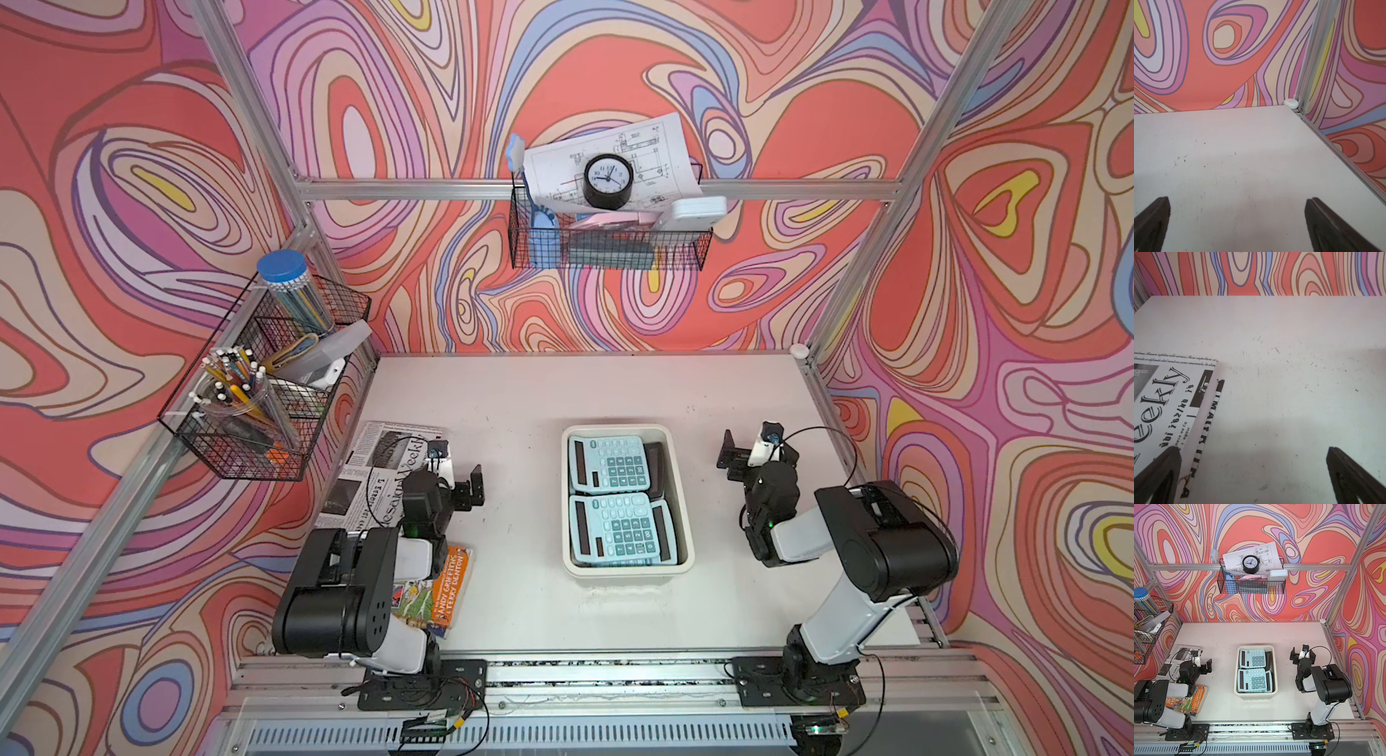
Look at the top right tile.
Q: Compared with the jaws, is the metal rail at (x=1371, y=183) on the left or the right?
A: Right.
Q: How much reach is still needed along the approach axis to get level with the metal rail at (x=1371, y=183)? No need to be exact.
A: Approx. 135 millimetres.
